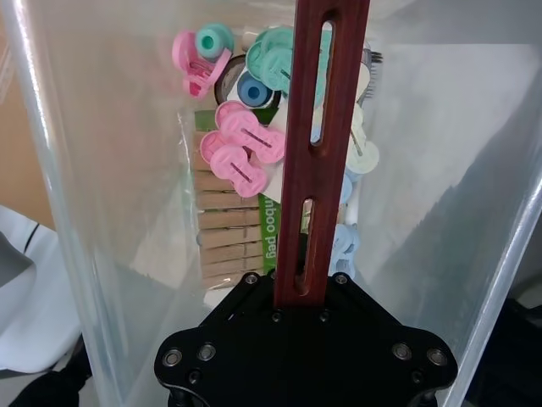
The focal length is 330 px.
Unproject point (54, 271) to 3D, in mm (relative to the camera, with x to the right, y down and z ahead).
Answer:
(-393, 124, 603)

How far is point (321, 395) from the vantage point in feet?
0.32

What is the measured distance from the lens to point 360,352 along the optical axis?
11.0 centimetres

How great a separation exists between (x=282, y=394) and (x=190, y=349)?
34 millimetres

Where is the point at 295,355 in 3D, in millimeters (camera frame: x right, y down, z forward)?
(8, 50, 109)

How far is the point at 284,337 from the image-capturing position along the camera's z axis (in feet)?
0.38

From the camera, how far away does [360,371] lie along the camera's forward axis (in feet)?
0.34

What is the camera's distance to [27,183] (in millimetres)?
431

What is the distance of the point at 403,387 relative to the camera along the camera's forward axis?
0.10 metres

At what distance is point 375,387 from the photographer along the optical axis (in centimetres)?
9.9

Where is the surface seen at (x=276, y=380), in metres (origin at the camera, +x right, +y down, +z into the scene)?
(0.002, 0.054, 0.102)

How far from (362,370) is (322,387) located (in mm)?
14

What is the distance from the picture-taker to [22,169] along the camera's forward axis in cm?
42.4

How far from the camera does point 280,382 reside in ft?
0.33

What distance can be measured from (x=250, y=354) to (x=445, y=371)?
2.45 inches

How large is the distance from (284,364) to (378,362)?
31mm
